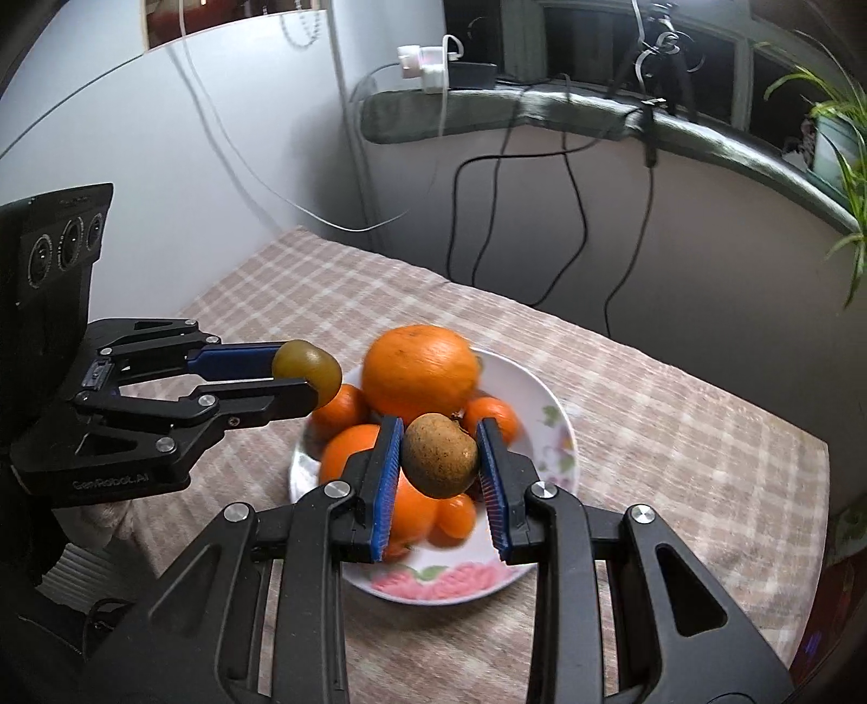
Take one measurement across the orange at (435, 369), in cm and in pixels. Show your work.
Physical size ≈ 6.9 cm
Endpoints: (362, 385), (477, 360)
Apparent size = sqrt((477 - 362)^2 + (385 - 360)^2) = 118 px
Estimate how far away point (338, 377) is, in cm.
14.8
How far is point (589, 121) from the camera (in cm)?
27.0
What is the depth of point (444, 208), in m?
0.484
